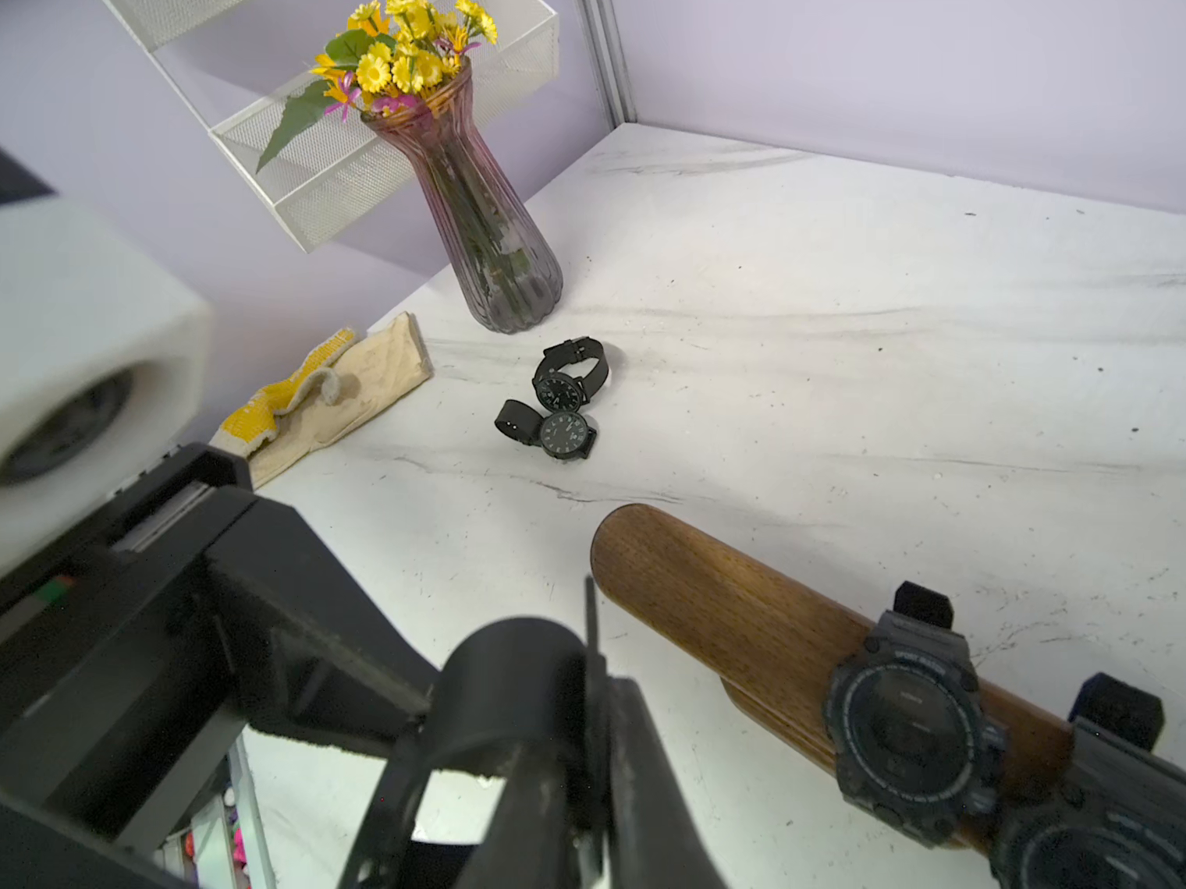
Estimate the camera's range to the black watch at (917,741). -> 17.5 centimeters, roughly.
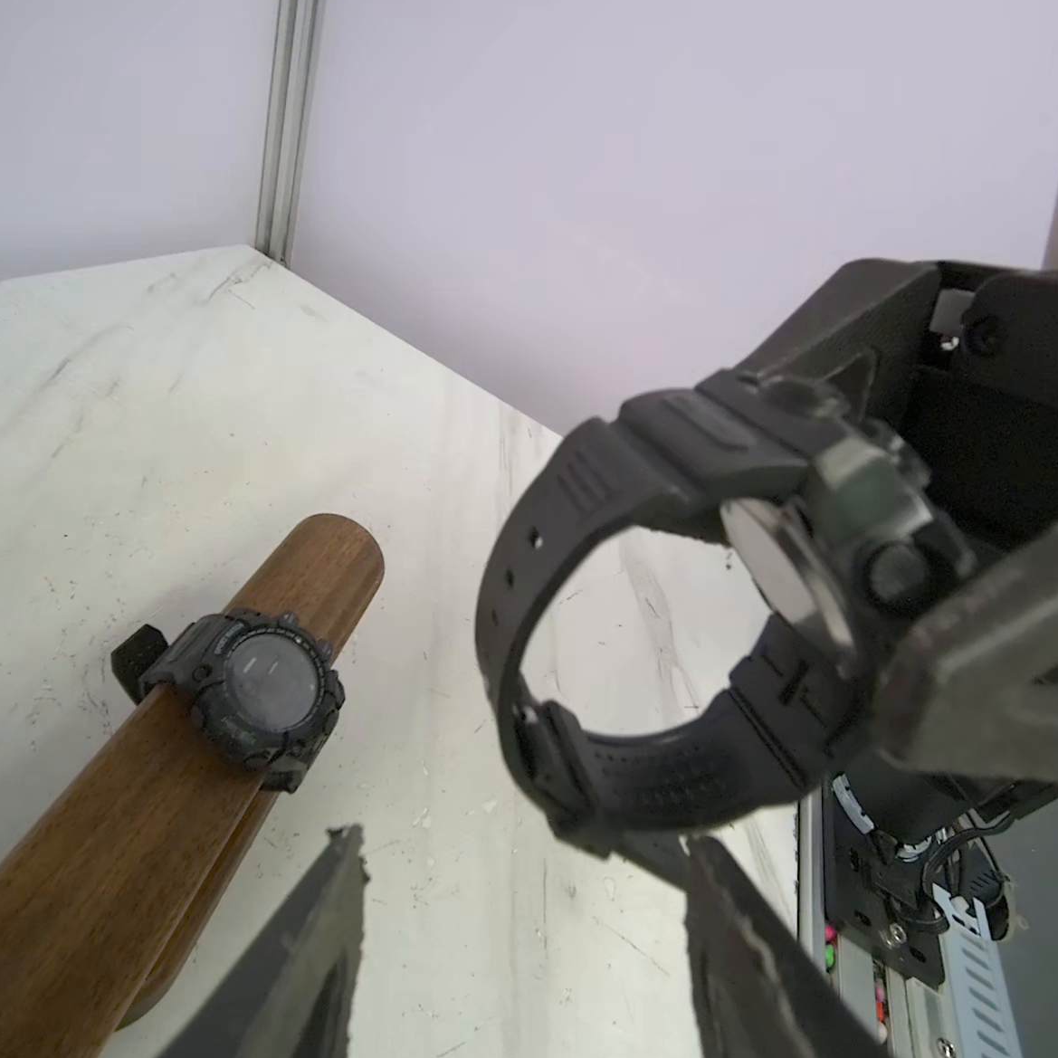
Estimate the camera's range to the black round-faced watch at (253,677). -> 22.0 centimeters, roughly.
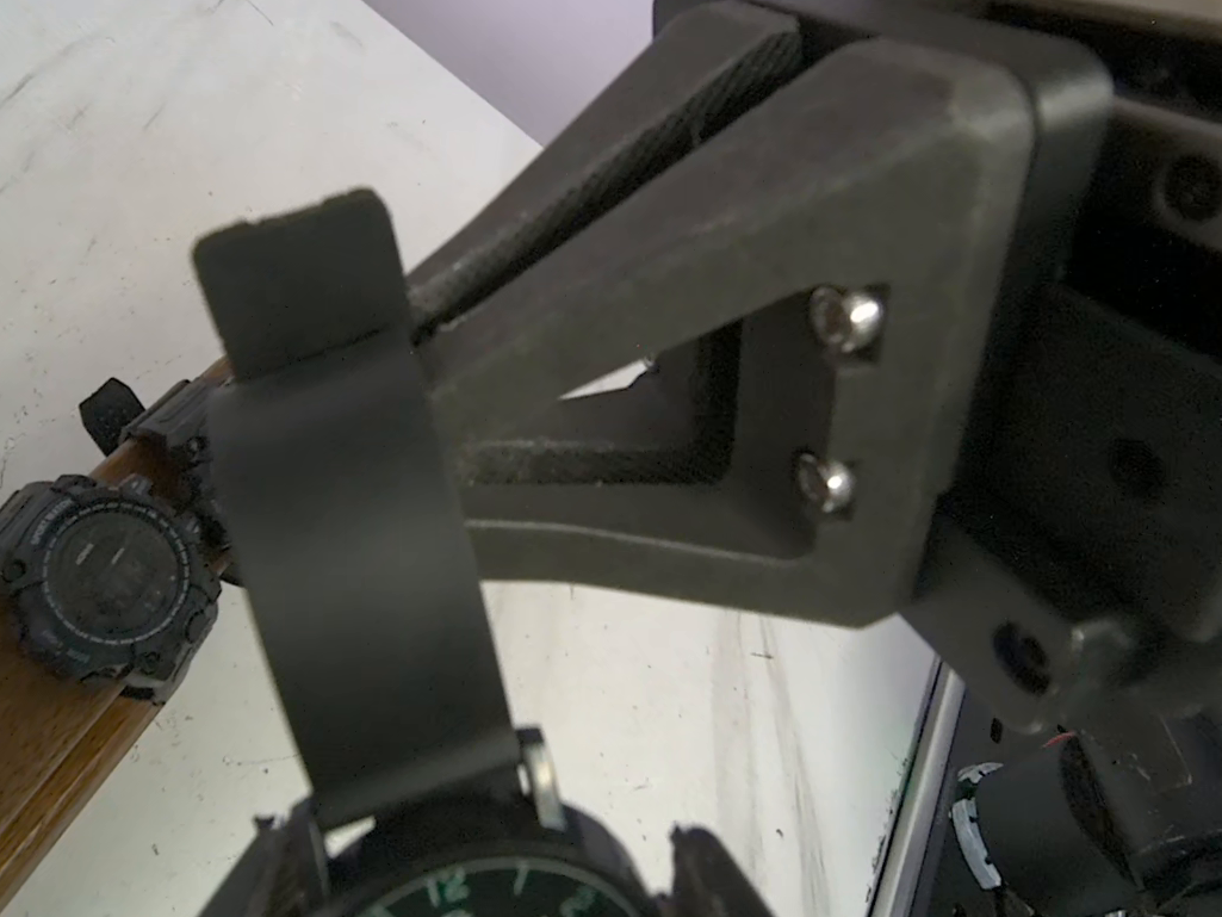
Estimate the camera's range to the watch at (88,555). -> 22.1 centimeters, roughly.
